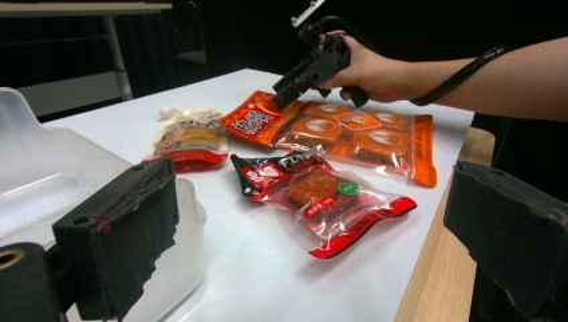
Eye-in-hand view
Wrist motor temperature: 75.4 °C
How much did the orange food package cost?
I can't tell its price from the photo.

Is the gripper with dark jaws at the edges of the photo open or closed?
Open

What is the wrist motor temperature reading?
The wrist motor temperature reads 75.4 °C.

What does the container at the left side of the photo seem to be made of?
Translucent plastic

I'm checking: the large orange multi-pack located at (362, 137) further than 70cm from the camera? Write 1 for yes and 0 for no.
0

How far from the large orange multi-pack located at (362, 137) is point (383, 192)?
9.6cm

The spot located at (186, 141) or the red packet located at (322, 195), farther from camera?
the spot located at (186, 141)

